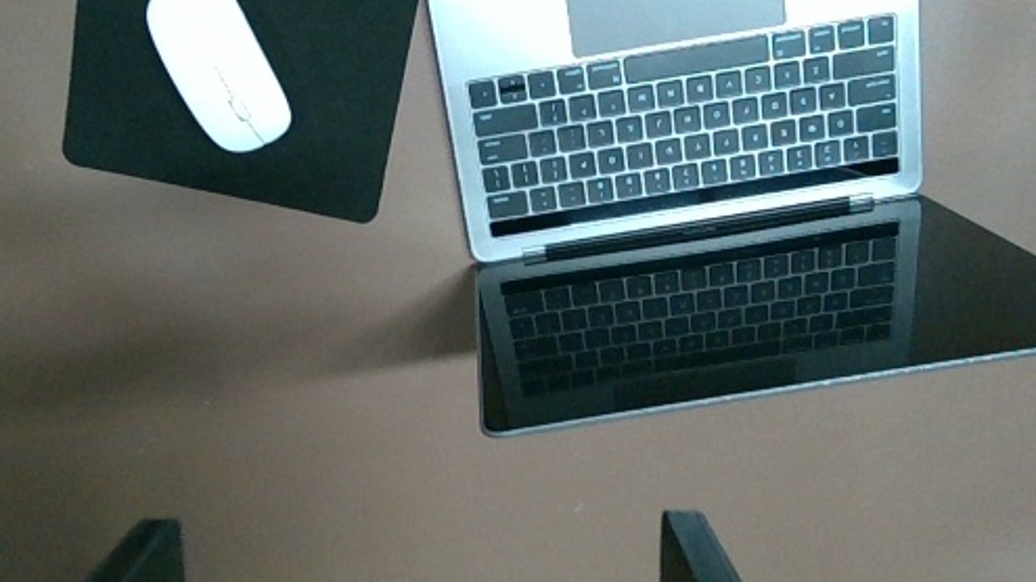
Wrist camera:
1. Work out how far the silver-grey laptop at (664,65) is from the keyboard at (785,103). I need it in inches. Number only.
3.3
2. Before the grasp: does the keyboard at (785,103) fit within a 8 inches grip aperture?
Yep
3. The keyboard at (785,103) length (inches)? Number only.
10.7
